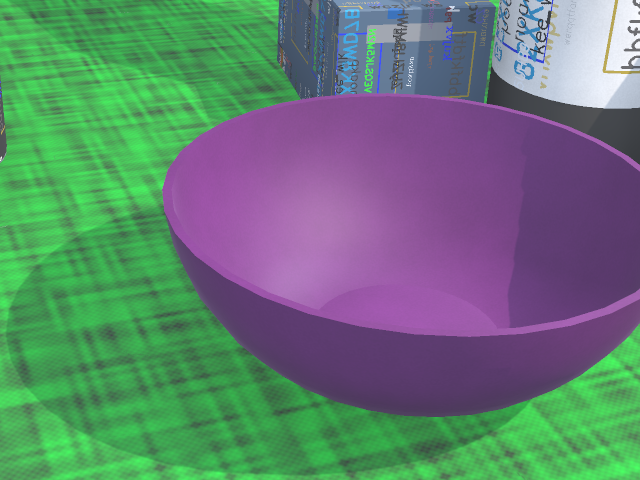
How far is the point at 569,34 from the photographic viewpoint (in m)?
0.484

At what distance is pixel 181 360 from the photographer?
1.270 feet

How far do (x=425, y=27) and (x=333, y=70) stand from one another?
0.150 ft

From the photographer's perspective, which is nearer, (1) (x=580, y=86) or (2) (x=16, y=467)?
(2) (x=16, y=467)

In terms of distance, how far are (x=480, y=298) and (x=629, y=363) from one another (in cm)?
5.8

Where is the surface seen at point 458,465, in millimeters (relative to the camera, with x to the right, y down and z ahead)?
(42, 68, 347)

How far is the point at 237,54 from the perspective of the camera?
644mm

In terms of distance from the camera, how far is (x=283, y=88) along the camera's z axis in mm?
603

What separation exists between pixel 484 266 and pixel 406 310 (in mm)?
39

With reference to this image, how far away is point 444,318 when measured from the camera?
0.410 meters

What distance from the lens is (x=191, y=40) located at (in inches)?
25.98

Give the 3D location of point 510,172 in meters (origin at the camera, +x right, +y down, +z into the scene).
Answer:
(0.073, -0.026, 0.437)

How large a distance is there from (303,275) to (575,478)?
12.9 cm

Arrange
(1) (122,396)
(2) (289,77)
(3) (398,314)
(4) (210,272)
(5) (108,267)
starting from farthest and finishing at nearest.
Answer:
(2) (289,77) > (5) (108,267) > (3) (398,314) > (1) (122,396) > (4) (210,272)

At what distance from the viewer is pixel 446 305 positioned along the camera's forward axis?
0.418 meters

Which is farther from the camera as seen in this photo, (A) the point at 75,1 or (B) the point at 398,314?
(A) the point at 75,1

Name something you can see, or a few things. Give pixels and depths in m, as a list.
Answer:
- bowl (411, 248): 0.440 m

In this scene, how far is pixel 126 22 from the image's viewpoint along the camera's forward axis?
681 millimetres
